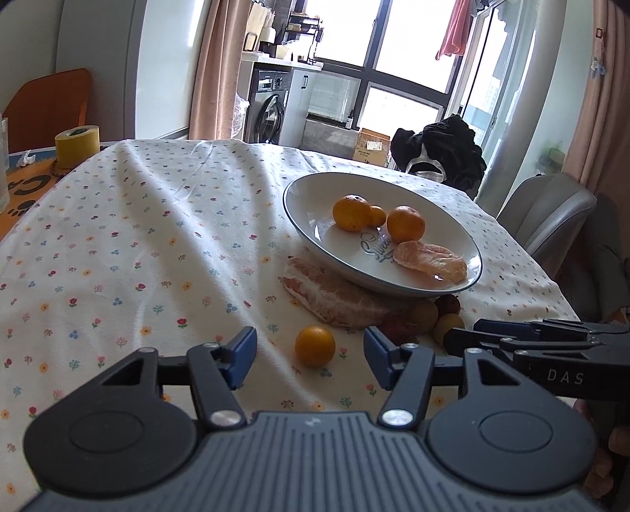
Two claims: the small orange fruit @ 351,212 is to the left of the yellow tape roll, or the small orange fruit @ 351,212 is to the right of the yellow tape roll, from the camera's view. Which direction appears in the false claim: left or right?
Answer: left
If the yellow tape roll gets towed away from the middle of the image, which side goes first, left or right?
Answer: left
